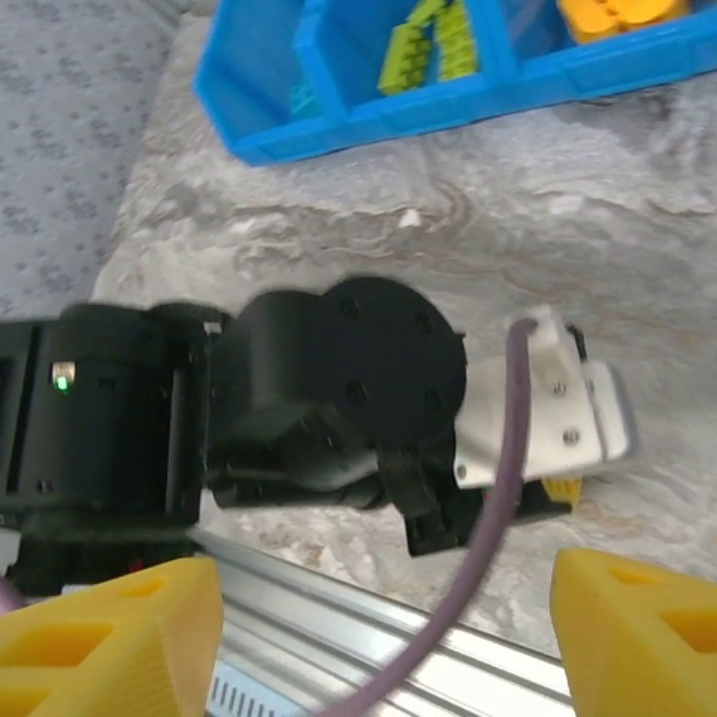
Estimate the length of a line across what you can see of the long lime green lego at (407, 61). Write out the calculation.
True size: about 3.7 cm
Endpoints: (385, 55), (426, 66)
Apparent size = sqrt((426 - 385)^2 + (66 - 55)^2) = 42 px
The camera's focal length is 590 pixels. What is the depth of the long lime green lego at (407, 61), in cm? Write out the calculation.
Distance from the camera = focal length * true size / apparent size = 590 * 3.7 / 42 = 52.0 cm
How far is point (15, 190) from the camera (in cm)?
77.1
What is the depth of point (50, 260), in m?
0.81
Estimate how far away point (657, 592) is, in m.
0.07
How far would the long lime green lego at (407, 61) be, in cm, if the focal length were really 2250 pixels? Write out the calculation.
Distance from the camera = focal length * true size / apparent size = 2250 * 3.7 / 42 = 198.2 cm
